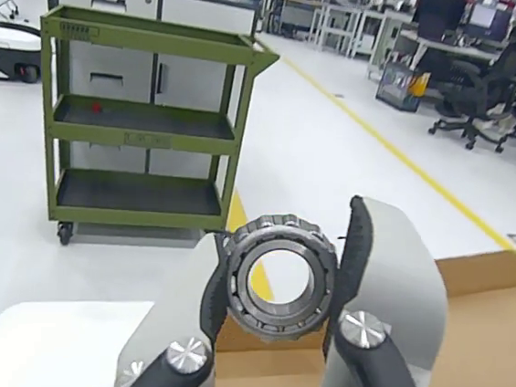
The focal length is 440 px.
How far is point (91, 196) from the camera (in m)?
1.61
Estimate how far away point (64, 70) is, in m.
1.52
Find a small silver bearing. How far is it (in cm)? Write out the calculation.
Pixel: (277, 322)
Endpoints: (283, 215), (283, 339)
Apparent span = 339 - 215 = 124 px
Physical span ≈ 3.5 cm
Depth = focal length * physical span / apparent span = 440 * 3.5 / 124 = 12.4 cm
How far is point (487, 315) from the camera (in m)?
0.49
